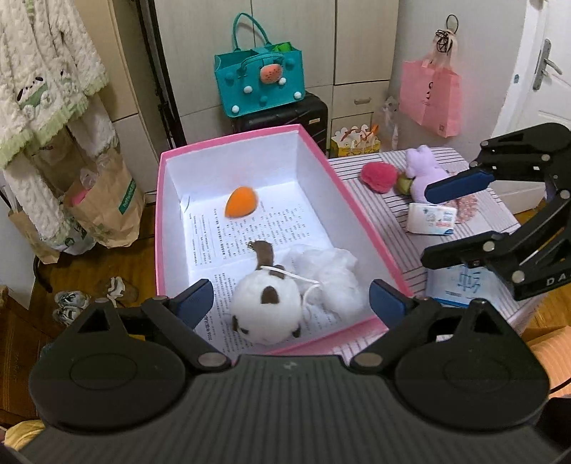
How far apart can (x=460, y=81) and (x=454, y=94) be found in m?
0.077

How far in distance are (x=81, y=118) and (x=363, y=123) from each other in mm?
1347

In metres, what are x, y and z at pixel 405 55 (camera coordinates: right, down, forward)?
(0.562, -0.790, 1.009)

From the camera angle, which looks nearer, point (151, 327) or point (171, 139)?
point (151, 327)

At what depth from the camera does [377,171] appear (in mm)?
416

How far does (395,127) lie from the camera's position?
47.88 inches

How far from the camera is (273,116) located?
881 mm

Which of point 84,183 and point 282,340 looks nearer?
point 282,340

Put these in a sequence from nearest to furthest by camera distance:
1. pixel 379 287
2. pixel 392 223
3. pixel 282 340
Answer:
pixel 379 287, pixel 282 340, pixel 392 223

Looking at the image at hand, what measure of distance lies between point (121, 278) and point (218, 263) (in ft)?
3.062

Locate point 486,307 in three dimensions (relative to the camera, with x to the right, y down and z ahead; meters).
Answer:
(0.074, 0.033, 0.075)

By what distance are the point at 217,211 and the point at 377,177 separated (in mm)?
261

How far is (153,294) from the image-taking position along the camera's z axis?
998mm

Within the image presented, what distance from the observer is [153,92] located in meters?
1.033

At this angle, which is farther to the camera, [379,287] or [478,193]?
[478,193]

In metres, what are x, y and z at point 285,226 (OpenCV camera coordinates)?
(-0.003, 0.009, 0.383)

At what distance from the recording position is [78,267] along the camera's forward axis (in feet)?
3.457

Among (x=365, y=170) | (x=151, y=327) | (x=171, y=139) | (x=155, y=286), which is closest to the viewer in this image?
(x=151, y=327)

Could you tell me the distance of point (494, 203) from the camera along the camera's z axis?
0.414m

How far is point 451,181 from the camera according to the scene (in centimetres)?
17.2

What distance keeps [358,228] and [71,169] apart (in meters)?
1.257

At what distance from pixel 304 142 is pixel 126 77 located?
3.092 feet

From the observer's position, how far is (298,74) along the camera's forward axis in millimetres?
821
